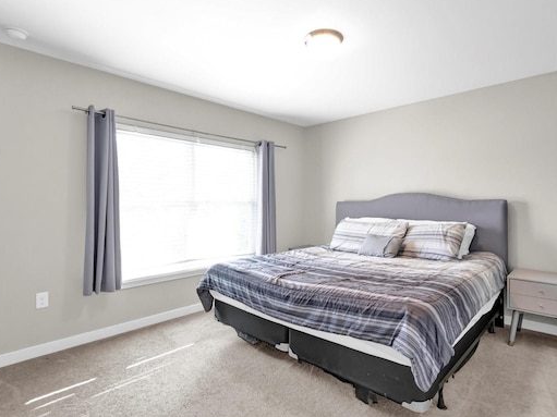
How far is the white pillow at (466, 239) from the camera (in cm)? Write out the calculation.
Edges: (471, 224), (462, 258)
Actual size ≈ 35.2 cm
Size in pixels = √((471 - 462)² + (258 - 224)²) = 35 px
Focal length ≈ 320 px
Depth = focal length · actual size / size in pixels = 320 · 35.2 / 35 = 321.8 cm
